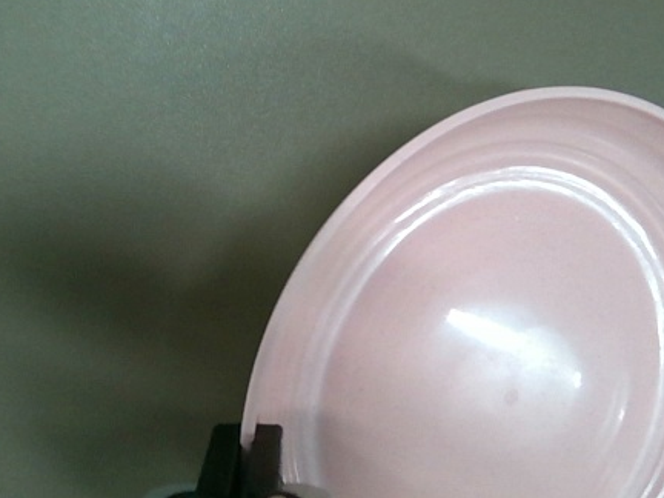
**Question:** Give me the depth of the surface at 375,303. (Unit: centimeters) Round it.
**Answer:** Roughly 17 centimeters from the viewpoint.

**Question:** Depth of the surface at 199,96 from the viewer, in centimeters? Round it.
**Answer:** The depth is 20 centimeters.

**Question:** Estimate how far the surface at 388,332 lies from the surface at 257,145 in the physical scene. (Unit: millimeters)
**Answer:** Around 82 millimeters.

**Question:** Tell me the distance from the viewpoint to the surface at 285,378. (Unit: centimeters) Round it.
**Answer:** Around 16 centimeters.

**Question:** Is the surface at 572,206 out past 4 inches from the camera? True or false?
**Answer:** True.

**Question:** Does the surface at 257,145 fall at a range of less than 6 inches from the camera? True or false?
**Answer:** False.

